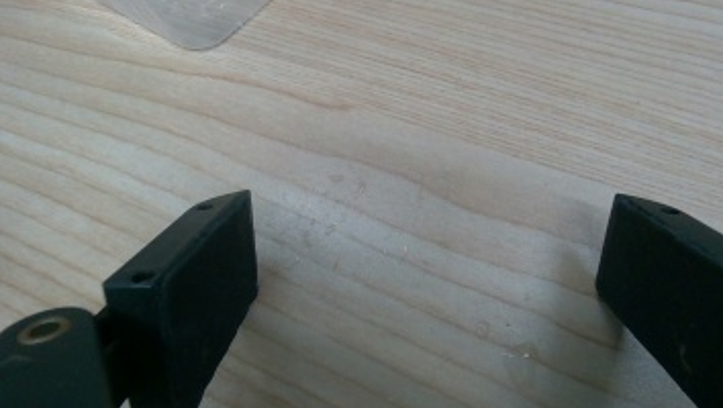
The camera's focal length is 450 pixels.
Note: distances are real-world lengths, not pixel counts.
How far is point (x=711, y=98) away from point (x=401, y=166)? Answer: 92 mm
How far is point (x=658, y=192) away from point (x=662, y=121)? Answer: 24 mm
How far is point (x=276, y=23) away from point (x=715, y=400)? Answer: 141 mm
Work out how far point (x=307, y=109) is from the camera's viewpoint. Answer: 126 mm
